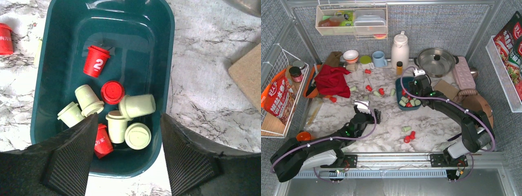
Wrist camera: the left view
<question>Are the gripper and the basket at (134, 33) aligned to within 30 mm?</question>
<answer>yes</answer>
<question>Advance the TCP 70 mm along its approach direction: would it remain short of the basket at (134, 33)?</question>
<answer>yes</answer>
